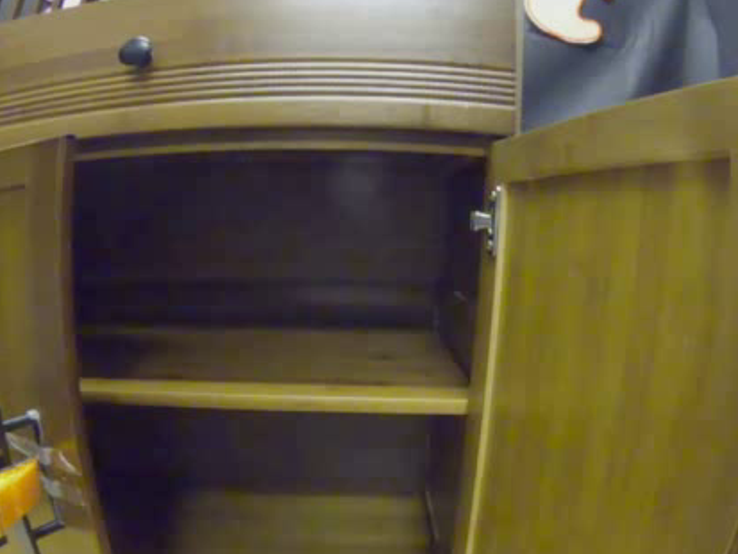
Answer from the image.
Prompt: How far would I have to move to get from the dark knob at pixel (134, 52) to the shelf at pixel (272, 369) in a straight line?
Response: 328 mm

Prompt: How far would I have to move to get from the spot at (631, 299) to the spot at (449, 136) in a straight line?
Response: 218 mm

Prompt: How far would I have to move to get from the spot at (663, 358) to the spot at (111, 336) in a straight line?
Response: 592 mm

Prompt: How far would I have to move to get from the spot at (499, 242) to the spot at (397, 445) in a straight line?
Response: 517 mm

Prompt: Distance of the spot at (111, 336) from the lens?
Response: 620 mm

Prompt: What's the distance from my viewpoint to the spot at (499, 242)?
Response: 376 mm

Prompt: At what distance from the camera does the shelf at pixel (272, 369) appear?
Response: 497 mm

